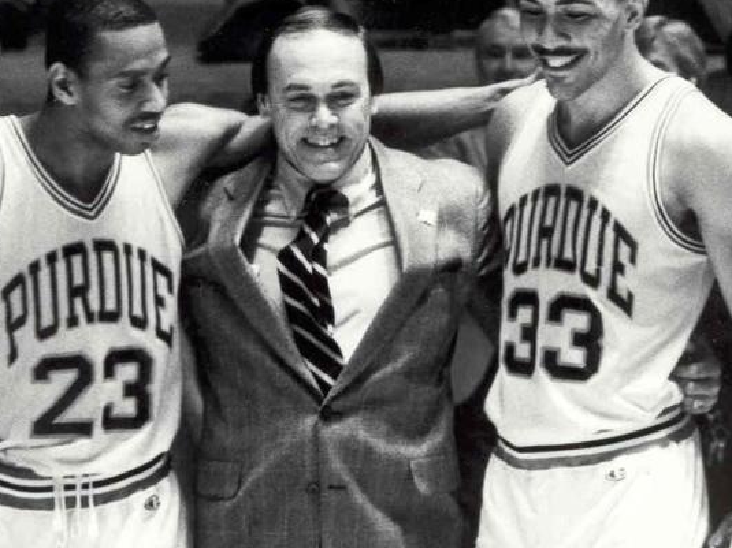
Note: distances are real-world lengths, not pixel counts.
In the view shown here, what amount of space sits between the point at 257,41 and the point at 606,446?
243 centimetres

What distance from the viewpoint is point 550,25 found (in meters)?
7.02

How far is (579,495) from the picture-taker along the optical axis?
7074 mm

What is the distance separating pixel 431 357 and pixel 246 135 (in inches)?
27.0

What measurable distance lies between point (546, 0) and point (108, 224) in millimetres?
1004

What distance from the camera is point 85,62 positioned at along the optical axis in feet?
23.2

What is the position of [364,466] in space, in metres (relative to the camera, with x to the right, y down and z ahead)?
(0.00, 0.39, 7.20)

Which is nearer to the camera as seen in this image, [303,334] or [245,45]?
[303,334]

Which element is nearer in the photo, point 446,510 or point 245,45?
point 446,510

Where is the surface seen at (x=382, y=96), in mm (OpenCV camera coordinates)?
(37, -395, 7968)

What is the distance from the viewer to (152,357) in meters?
7.26

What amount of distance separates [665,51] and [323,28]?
1.84 m

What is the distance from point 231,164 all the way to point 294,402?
0.69 meters

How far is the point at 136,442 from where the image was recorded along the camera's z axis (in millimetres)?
7227

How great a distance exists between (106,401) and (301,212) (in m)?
0.55

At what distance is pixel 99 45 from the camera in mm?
7056

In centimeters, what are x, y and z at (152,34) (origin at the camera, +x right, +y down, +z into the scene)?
(-42, -48, 714)

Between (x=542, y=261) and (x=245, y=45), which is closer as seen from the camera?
(x=542, y=261)

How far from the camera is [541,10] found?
7054 mm

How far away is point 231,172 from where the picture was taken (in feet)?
24.7

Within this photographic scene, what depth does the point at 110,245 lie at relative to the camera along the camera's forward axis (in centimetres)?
724
